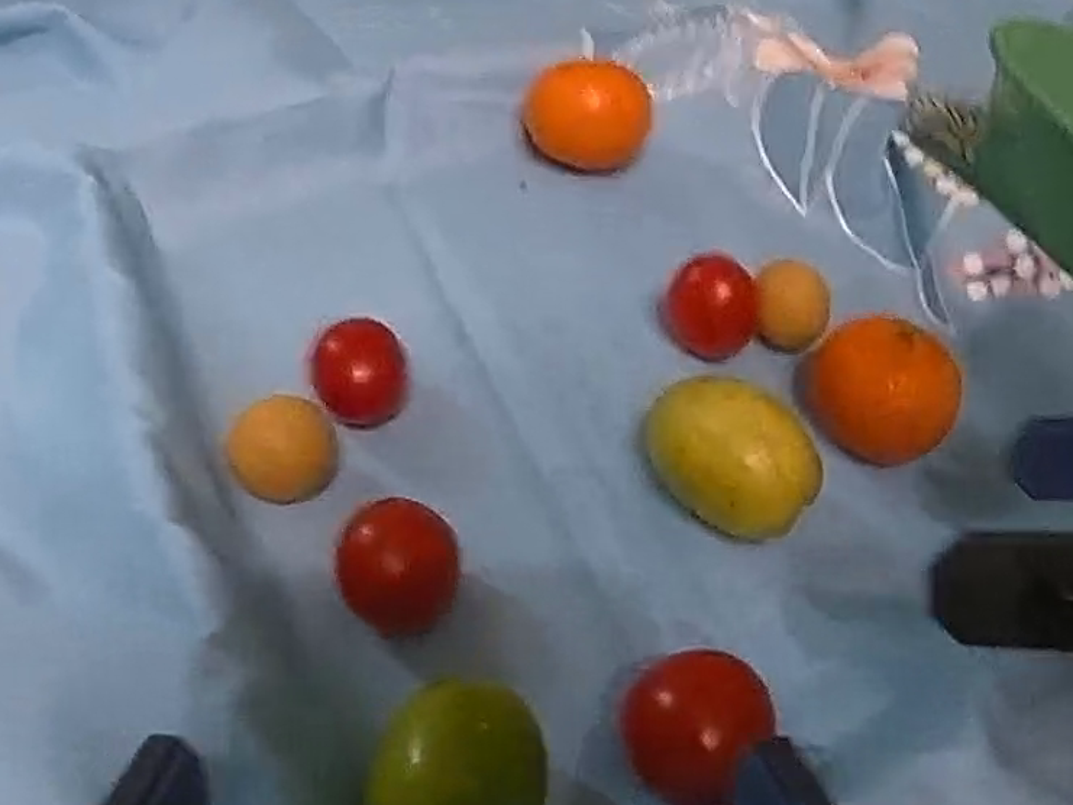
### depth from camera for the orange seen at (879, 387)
8.3 inches

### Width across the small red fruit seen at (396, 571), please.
1.0 inches

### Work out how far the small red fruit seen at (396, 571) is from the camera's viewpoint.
7.2 inches

